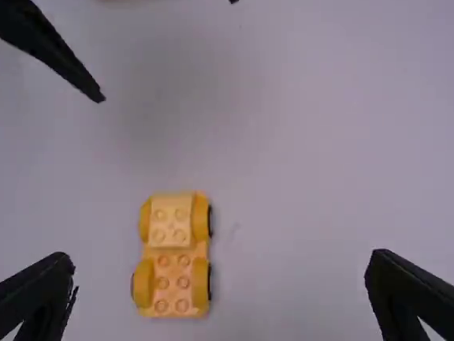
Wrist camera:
1. So how long's the car near (173, 255) (centimetres)?
9.2 centimeters
2. The car near (173, 255) — how wide is it in reality (centimetres)?
5.3 centimeters
